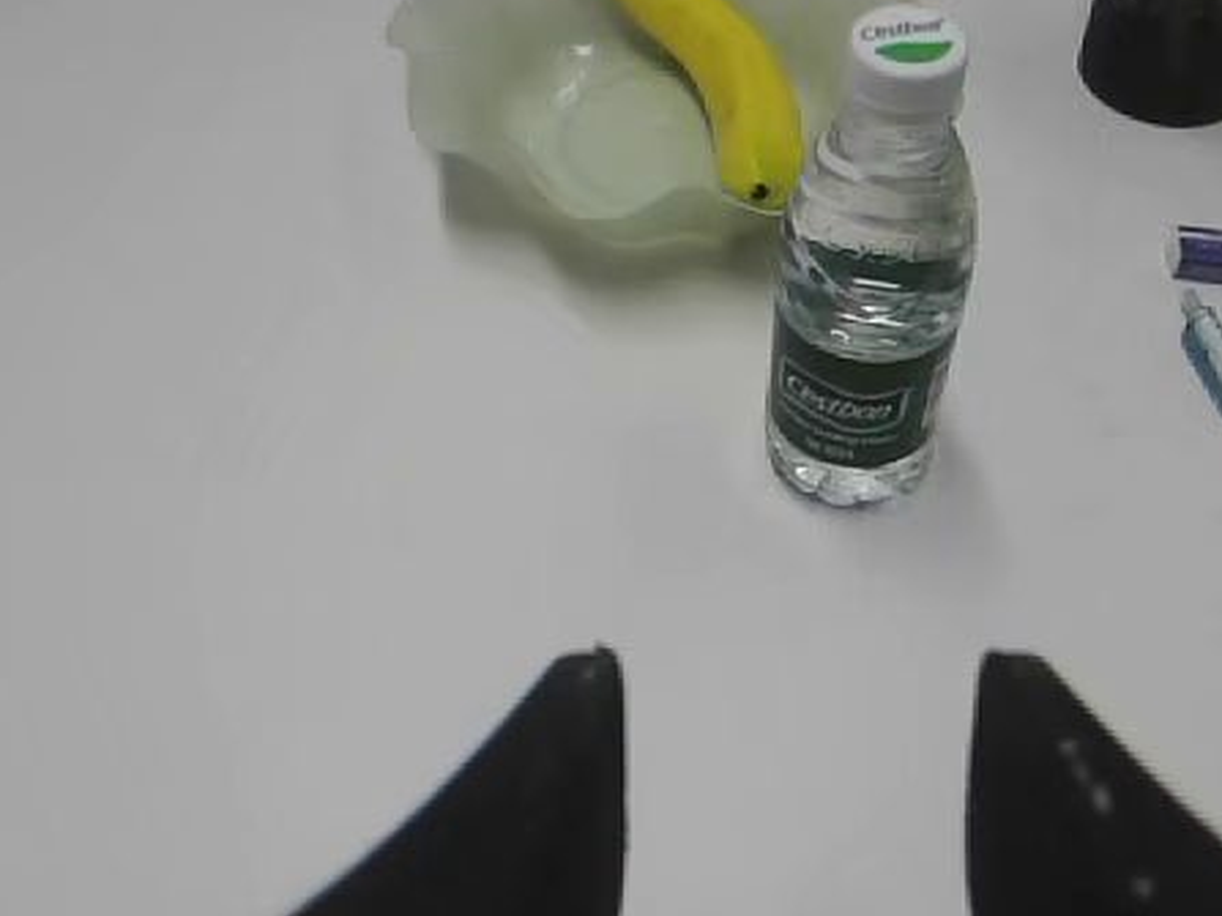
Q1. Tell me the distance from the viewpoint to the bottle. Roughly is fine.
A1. 38 cm.

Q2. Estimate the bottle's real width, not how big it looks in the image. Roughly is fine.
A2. 6 cm.

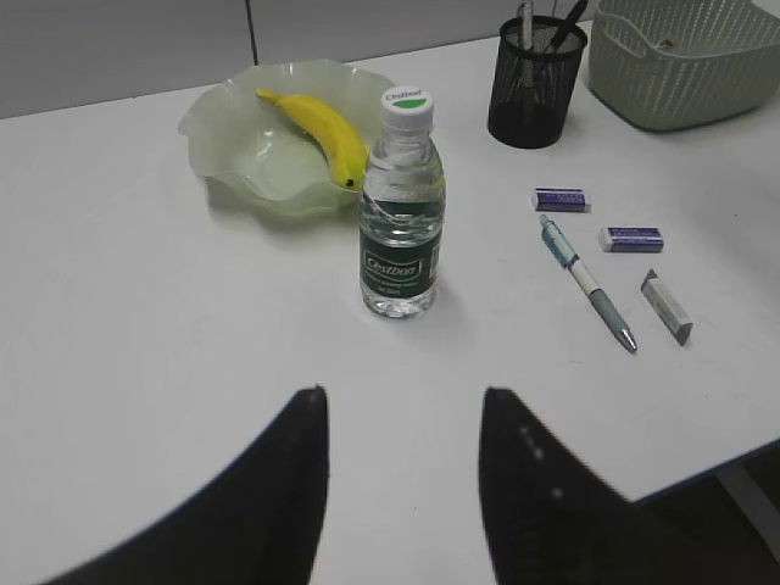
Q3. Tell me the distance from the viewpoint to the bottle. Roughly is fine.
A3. 38 cm.

